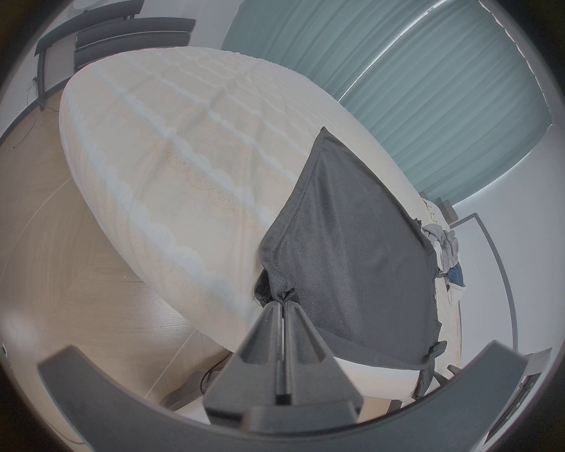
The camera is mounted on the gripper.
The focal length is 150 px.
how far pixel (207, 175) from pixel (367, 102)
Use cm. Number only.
170.5

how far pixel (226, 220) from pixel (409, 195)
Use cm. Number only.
95.0

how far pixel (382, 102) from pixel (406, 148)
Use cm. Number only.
50.6

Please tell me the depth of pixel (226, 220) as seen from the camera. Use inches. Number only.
4.9

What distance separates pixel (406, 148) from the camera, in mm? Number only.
1162

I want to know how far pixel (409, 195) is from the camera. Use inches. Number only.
26.9

